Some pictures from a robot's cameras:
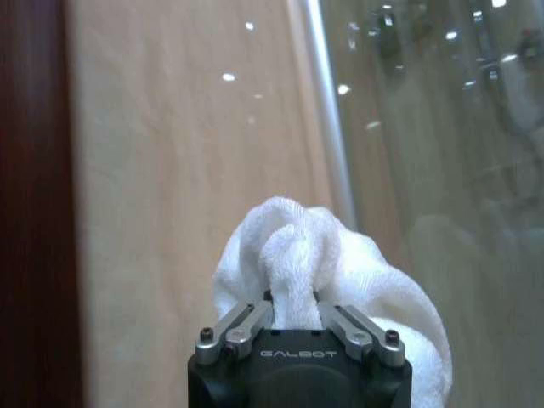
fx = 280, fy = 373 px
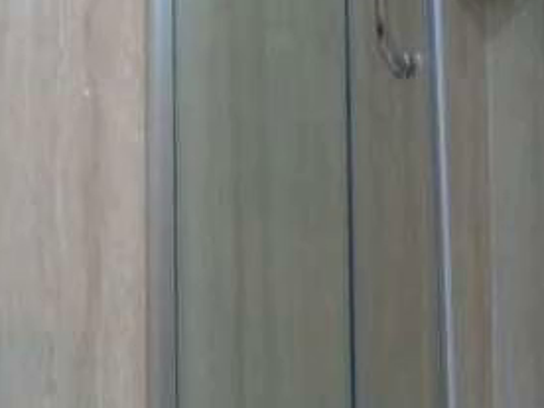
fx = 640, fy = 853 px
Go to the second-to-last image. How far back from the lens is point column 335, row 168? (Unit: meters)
About 0.621 meters from the camera.

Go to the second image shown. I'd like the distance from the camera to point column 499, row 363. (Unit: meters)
Around 1.429 meters.

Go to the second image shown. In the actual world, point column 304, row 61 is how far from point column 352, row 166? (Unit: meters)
approx 0.122 meters

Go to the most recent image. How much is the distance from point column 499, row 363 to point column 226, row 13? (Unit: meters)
approx 0.915 meters

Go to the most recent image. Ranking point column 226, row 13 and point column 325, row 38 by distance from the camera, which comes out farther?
Point column 226, row 13, it's more distant.

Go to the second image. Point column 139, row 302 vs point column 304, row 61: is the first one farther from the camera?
Yes.

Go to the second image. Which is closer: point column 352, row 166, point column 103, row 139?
That's point column 352, row 166.

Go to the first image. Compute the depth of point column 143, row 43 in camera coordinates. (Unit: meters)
0.318 meters from the camera.

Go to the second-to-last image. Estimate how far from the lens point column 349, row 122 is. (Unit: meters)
It's 0.625 meters away.

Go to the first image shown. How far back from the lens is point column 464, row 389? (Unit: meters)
0.492 meters or so.

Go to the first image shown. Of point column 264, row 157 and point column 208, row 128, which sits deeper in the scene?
It's point column 264, row 157.

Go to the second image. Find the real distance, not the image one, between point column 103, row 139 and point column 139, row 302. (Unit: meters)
I'd say 0.186 meters.

